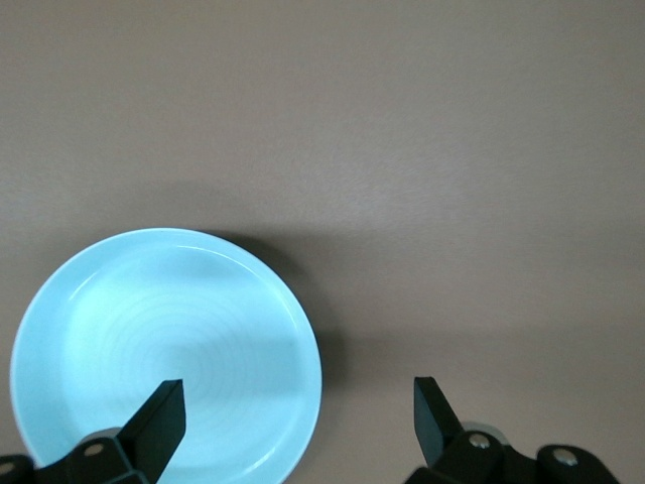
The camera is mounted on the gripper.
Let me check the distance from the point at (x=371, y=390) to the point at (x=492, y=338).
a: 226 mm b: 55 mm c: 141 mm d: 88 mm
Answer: d
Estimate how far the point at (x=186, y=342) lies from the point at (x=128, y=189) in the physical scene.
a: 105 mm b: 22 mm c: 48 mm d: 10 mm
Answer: a
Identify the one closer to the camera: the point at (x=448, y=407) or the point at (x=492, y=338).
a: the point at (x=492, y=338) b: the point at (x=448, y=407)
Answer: b
